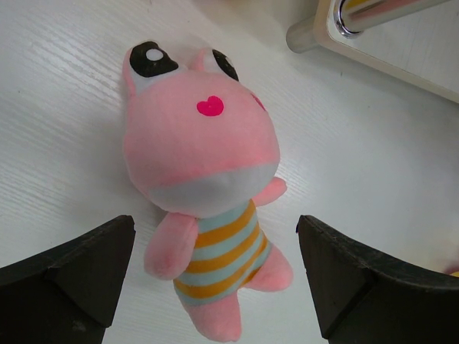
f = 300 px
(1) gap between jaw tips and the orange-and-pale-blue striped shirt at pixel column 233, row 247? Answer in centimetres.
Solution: 6.1 centimetres
